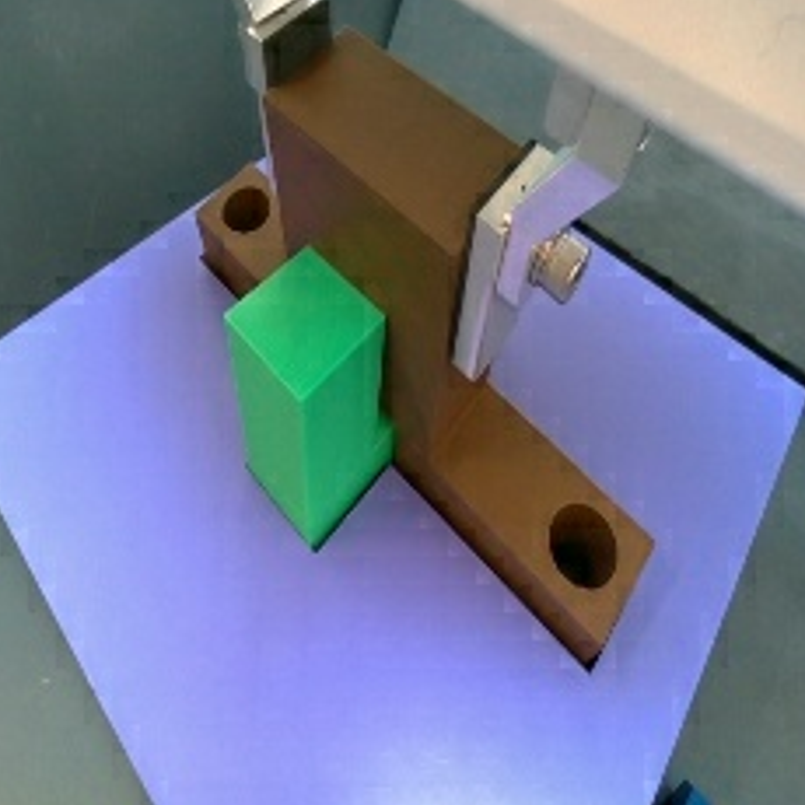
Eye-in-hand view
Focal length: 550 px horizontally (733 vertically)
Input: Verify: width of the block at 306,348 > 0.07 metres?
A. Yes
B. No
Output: B
